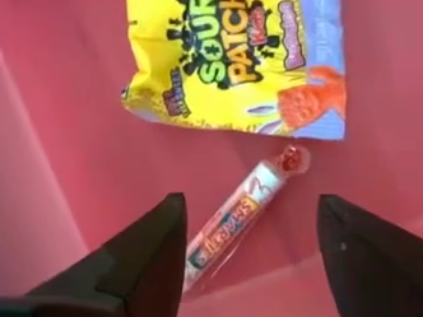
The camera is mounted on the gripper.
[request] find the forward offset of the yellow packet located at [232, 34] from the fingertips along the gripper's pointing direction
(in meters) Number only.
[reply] 0.058
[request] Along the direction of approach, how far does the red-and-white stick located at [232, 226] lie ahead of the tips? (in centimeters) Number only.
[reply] 4.8
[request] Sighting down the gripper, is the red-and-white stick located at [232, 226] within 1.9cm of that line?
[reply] no
